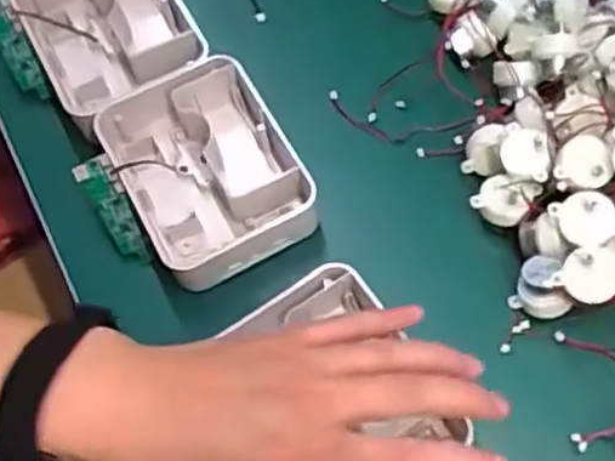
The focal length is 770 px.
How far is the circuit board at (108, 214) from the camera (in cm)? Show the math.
Opposite edges: (92, 157), (144, 261)
Real span ≈ 7.2 cm
Span in pixels = √((144 − 92)² + (261 − 157)²) = 116 px
Depth = focal length × real span / span in pixels = 770 × 7.2 / 116 = 47.8 cm
